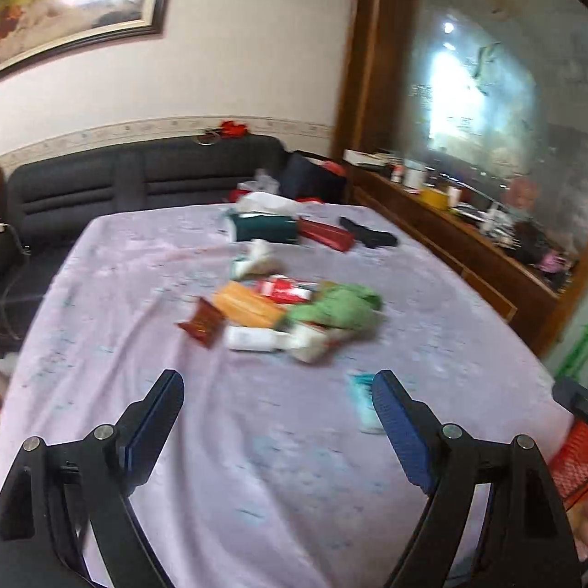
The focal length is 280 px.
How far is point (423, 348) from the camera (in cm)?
40.8
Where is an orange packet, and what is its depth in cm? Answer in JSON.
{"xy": [245, 307], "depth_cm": 41.1}
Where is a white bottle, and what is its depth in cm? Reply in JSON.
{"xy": [250, 338], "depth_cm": 35.8}
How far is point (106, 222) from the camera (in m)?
0.654
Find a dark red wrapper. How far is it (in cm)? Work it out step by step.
Location: (202, 322)
Opposite edges: (193, 314), (219, 336)
Size in the image = √((219 - 193)² + (336 - 314)²) = 34 px
True size ≈ 4.9 cm
Depth = focal length × true size / size in the image = 280 × 4.9 / 34 = 40.4 cm
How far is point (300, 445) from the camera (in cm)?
27.1
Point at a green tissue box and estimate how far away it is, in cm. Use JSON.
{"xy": [266, 226], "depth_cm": 58.8}
